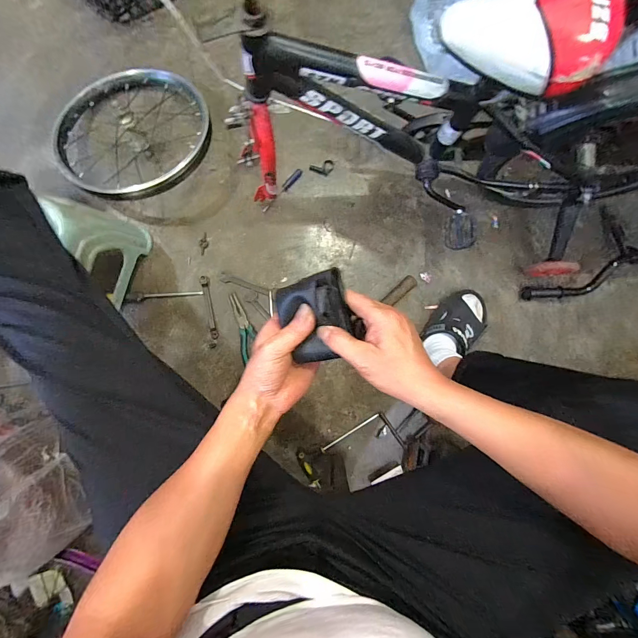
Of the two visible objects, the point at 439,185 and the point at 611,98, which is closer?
the point at 611,98

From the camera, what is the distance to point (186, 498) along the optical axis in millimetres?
323

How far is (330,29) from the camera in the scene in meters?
0.79

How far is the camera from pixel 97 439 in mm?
400

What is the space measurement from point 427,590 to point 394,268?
617mm

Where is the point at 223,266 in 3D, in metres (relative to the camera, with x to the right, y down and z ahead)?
(-0.217, -0.120, 0.767)

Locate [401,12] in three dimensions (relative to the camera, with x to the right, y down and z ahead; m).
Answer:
(0.198, -0.732, 0.804)

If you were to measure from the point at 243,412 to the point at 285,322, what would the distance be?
0.11m

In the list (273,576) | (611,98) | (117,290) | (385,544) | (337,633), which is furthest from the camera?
(117,290)

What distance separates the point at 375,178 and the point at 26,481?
0.85m

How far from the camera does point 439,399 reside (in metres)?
0.32

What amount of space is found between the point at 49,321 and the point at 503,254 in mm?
912

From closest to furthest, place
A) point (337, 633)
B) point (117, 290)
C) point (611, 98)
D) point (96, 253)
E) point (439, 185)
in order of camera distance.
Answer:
1. point (337, 633)
2. point (611, 98)
3. point (96, 253)
4. point (117, 290)
5. point (439, 185)

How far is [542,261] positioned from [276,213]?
0.65m

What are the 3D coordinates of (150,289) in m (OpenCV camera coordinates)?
(-0.371, -0.065, 0.743)

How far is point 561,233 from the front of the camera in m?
0.74

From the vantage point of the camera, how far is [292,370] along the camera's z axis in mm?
385

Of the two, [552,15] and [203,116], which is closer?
[552,15]

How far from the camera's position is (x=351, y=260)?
80.4cm

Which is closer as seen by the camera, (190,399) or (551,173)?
(190,399)

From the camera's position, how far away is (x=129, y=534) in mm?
304

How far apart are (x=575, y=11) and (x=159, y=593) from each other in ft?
2.32

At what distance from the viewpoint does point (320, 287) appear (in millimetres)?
354
